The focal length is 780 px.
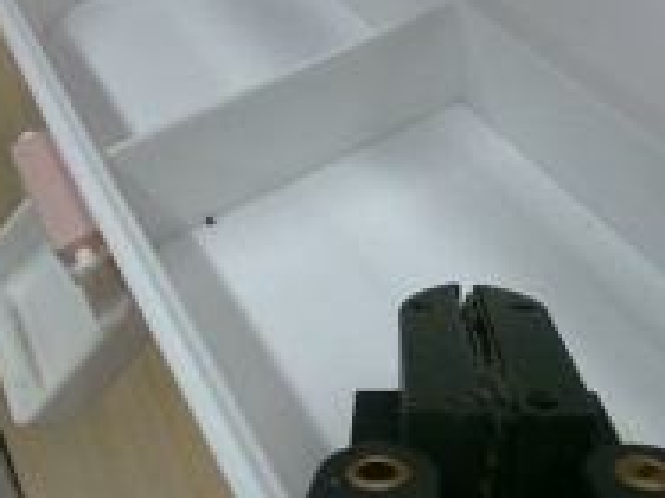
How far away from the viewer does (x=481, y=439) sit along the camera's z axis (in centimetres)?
7.1

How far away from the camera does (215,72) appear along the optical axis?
0.198 m

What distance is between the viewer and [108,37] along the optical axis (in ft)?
0.703

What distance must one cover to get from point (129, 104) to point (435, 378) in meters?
0.140

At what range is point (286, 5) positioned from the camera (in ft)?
0.699

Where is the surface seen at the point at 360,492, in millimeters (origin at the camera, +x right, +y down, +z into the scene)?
(2, 20, 63)

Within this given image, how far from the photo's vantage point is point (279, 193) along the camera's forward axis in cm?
16.6

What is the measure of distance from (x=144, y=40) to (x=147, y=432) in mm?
120

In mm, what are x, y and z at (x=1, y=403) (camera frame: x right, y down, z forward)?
(-111, 53, 269)

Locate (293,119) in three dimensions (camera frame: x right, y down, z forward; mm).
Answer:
(-7, -26, 159)

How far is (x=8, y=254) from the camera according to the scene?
162 mm

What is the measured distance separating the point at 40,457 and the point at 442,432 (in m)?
0.213

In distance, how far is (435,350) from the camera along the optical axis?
8.2 cm

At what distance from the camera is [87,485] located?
0.793 ft

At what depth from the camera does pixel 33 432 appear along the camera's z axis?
258 millimetres
